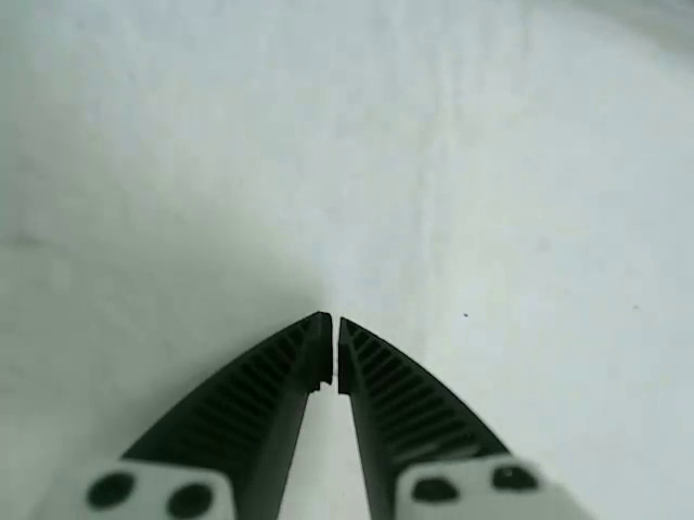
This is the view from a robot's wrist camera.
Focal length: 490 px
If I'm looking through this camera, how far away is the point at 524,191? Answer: 139 mm.
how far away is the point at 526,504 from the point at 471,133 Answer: 93 mm.
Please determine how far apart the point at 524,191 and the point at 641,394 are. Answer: 75 mm.
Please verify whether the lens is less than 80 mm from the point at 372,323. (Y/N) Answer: N.
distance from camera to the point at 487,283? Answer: 138 mm.
